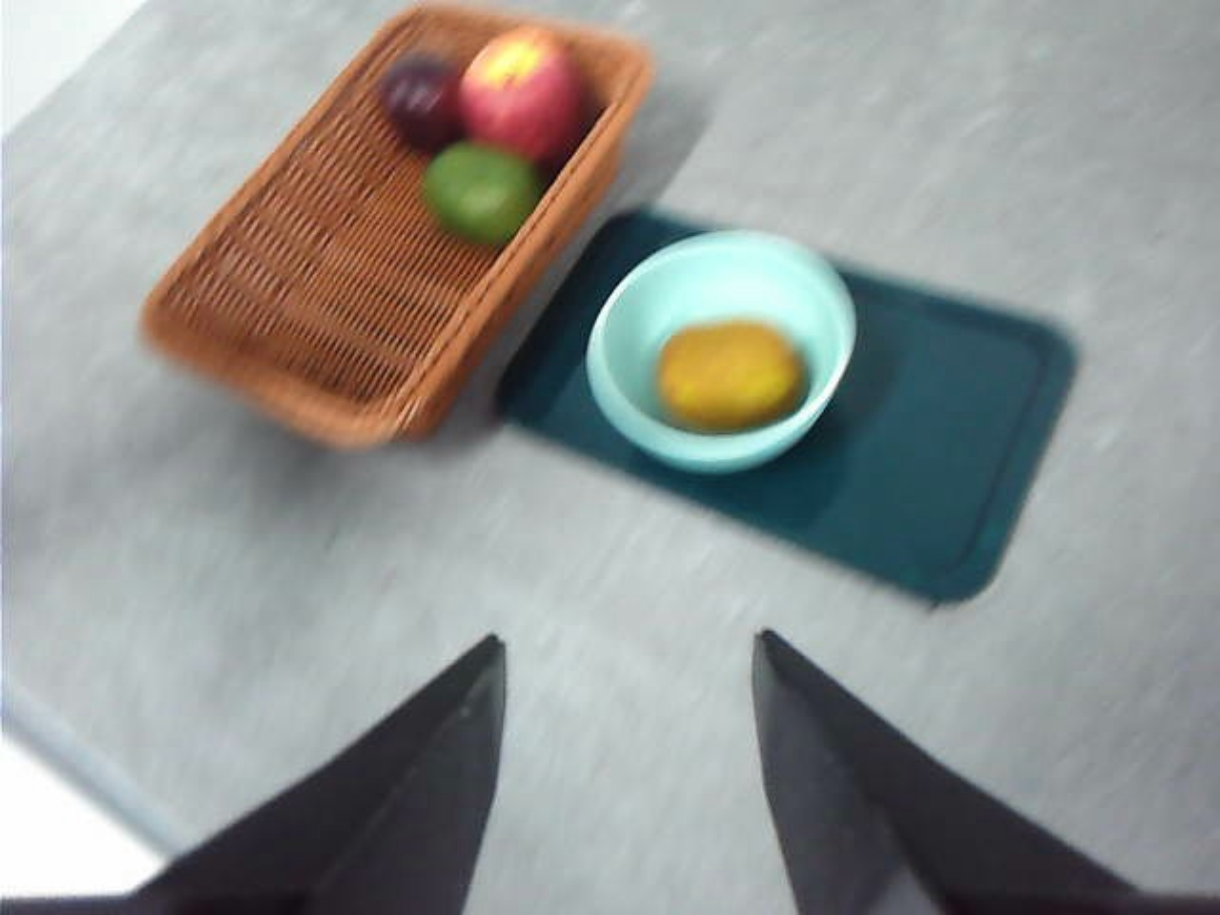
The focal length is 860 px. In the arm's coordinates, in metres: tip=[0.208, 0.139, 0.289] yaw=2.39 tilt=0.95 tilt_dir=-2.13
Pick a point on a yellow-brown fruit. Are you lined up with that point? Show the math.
Yellow-brown fruit: pixel (729, 374)
Where the gripper would land if lowered straight down: (785, 874)
Offset right in the picture ≈ -0.003 m
Offset up in the picture ≈ 0.202 m
Picture right, in the arm's axes = (cos(yaw), sin(yaw)) = (cos(2.39), sin(2.39)) = (-0.731, 0.683)
Picture up, in the arm's axes = (-sin(yaw), cos(yaw)) = (-0.683, -0.731)
Move = offset right · picture right + offset up · picture up = -0.003 · (-0.731, 0.683) + 0.202 · (-0.683, -0.731) = (-0.136, -0.150) m
Goal = tip + move = (0.208, 0.139) + (-0.136, -0.150) = (0.072, -0.011) m
Length of the move = √((-0.136)² + (-0.150)²) = 0.202 m
Lined up (within 0.02 m)? 0.202 ≥ 0.02, so no
